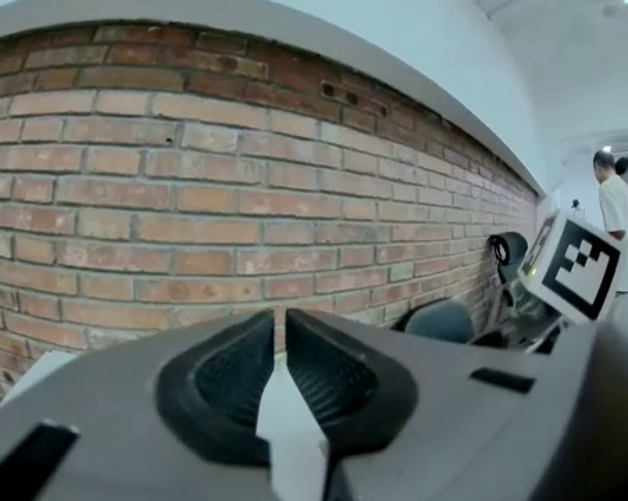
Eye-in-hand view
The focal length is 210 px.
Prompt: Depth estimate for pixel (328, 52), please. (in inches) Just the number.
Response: 13.1

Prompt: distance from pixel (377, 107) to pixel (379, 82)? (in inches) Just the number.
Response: 3.6

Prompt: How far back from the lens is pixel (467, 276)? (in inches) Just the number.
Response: 34.7

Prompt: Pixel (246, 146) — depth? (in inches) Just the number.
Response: 13.9

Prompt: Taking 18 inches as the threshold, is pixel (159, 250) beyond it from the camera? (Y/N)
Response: N.

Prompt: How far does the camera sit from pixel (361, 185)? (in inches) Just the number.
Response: 19.7

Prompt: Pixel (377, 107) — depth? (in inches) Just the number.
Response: 19.4

